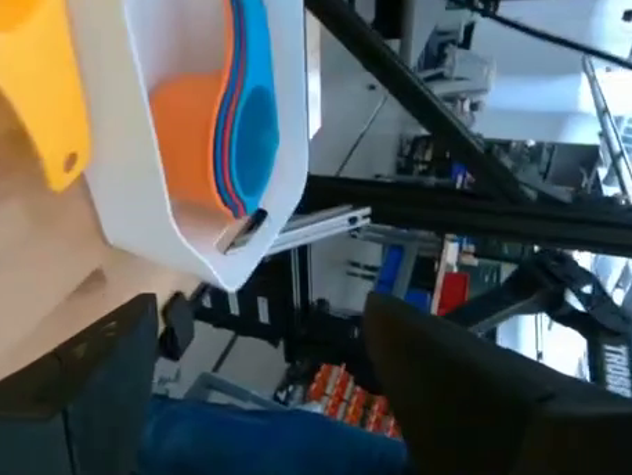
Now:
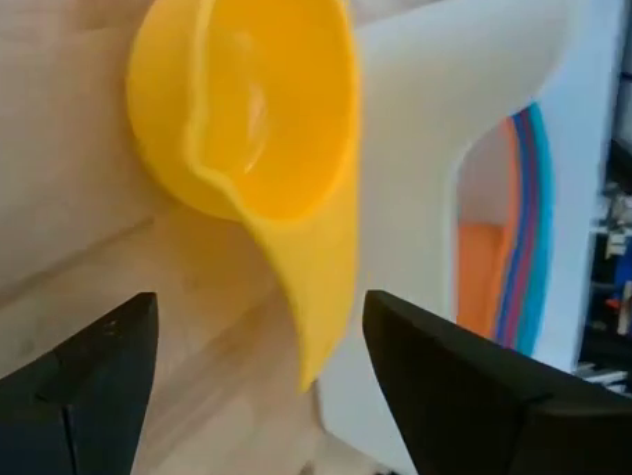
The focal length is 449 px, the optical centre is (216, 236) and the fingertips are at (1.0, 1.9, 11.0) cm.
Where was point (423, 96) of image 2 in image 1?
out of view
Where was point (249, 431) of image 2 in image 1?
[26, 231]
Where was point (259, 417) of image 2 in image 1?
[35, 222]
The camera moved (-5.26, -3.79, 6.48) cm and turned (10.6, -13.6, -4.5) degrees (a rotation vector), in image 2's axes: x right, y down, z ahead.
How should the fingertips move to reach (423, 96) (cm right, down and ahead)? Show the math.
In image 1: out of view, so can't triangulate
Estimated depth: about 12.3 cm
Right of the camera = (x - centre x) * depth / focal length = (423 - 216) * 12.3 / 449 = 5.7 cm
Down from the camera = (y - centre y) * depth / focal length = (96 - 236) * 12.3 / 449 = -3.8 cm
Offset = (right, down, depth) - fingertips = (5.7, -3.8, 12.3) - (1.0, 1.9, 11.0) = (4.7, -5.7, 1.3) cm
Would closing now pinch that exact spot? no
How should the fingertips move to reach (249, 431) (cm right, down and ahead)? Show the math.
In image 1: (26, 231)
Lens distortion: small
Without the rotation = (26, 231) rotated by (-10.6, 13.6, 4.5) degrees = (139, 303)
Parallax in y = 303 - 431 = -128 px
Pixels from centre = 303 - 236 = 67 px
Depth = (focal length * move down - pixels from centre * move ahead) / parallax = (449 * (-3.79) - 67 * 6.48) / (-128) = (-1701.71 - 434.16) / (-128) = -2135.87 / (-128) = 16.7 cm
Right of the camera = (x - centre x) * depth / focal length = (249 - 216) * 16.7 / 449 = 1.2 cm
Down from the camera = (y - centre y) * depth / focal length = (431 - 236) * 16.7 / 449 = 7.3 cm
Offset = (right, down, depth) - fingertips = (1.2, 7.3, 16.7) - (1.0, 1.9, 11.0) = (0.2, 5.4, 5.7) cm
Would closing now pinch that exact spot? no
